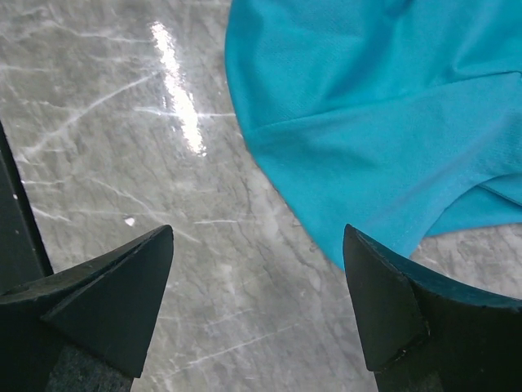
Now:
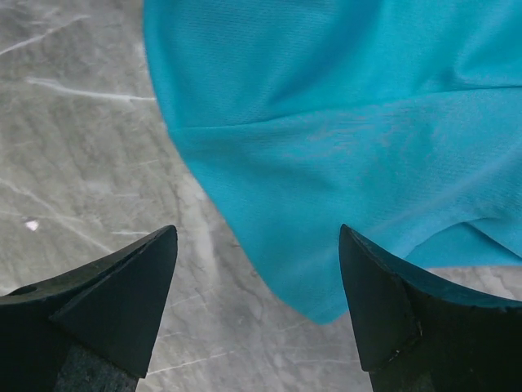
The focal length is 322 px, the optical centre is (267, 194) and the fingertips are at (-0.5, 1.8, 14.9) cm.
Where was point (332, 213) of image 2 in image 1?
[374, 186]
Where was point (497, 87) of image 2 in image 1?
[486, 75]
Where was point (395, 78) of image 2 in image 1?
[411, 78]
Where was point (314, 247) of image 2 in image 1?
[361, 218]
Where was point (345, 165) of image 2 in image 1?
[381, 145]
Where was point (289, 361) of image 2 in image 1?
[347, 330]
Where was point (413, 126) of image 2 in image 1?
[428, 110]
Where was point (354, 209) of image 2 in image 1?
[391, 180]
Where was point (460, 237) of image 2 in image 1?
[479, 200]
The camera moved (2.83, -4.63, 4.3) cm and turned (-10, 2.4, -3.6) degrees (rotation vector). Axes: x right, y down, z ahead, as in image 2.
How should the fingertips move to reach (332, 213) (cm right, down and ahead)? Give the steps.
Same point in image 1: (374, 186)
Lens distortion: small
Corrected for the turn = (374, 186) rotated by (10, -2.4, 3.6) degrees = (363, 136)
Shift in y = 136 - 213 = -77 px
Pixels from centre = 136 - 194 = -58 px
Depth = (focal length * move down - pixels from centre * move ahead) / shift = (322 * (-4.63) - (-58) * 4.3) / (-77) = (-1490.86 - (-249.4)) / (-77) = -1241.46 / (-77) = 16.1 cm
Right of the camera = (x - centre x) * depth / focal length = (332 - 267) * 16.1 / 322 = 3.2 cm
Down from the camera = (y - centre y) * depth / focal length = (213 - 194) * 16.1 / 322 = 1.0 cm
From the fingertips = (right, down, depth) - fingertips = (3.2, 1.0, 16.1) - (-0.5, 1.8, 14.9) = (3.7, -0.8, 1.2) cm
Between the fingers? maybe
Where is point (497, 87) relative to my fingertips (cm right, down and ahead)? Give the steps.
Same point in image 1: (486, 75)
Lens distortion: small
Corrected for the turn = (486, 75) rotated by (10, -2.4, 3.6) degrees = (492, 26)
Shift in y = 26 - 87 = -61 px
Pixels from centre = 26 - 194 = -168 px
Depth = (focal length * move down - pixels from centre * move ahead) / shift = (322 * (-4.63) - (-168) * 4.3) / (-61) = (-1490.86 - (-722.4)) / (-61) = -768.46 / (-61) = 12.6 cm
Right of the camera ~ 9.2 cm
Down from the camera ~ -4.2 cm
From the fingertips = (right, down, depth) - fingertips = (9.2, -4.2, 12.6) - (-0.5, 1.8, 14.9) = (9.7, -6.0, -2.3) cm
Between the fingers? no
